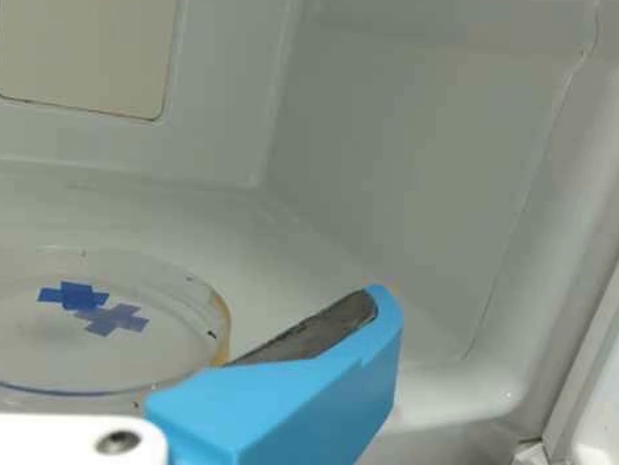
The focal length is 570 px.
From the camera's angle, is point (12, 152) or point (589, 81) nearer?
point (589, 81)

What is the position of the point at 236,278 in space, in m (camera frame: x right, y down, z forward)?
(-0.036, 0.023, 0.284)

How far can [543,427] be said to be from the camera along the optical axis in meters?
0.24

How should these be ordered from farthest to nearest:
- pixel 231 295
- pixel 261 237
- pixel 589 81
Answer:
pixel 261 237, pixel 231 295, pixel 589 81

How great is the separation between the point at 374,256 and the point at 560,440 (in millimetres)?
132

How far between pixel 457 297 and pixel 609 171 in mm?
85

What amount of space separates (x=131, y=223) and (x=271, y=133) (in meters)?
0.15

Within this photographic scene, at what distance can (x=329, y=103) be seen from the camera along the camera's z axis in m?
0.36

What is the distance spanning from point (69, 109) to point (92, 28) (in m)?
0.05

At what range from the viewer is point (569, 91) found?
0.22 meters

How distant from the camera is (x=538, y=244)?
224 mm

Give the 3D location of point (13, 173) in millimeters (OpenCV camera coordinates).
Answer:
(-182, -37, 354)

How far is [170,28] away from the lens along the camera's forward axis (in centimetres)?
37.9

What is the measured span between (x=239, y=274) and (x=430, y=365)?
4.11 inches

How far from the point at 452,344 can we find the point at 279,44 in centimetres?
25.5

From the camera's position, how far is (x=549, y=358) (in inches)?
8.89

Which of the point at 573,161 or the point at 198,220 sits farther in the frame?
the point at 198,220

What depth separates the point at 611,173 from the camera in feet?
0.66

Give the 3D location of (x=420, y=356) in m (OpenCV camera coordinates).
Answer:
(0.048, 0.053, 0.247)

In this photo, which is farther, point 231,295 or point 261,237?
point 261,237

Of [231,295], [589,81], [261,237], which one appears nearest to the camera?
[589,81]

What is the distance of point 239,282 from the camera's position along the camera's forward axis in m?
0.28

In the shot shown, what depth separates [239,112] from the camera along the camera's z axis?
416 mm
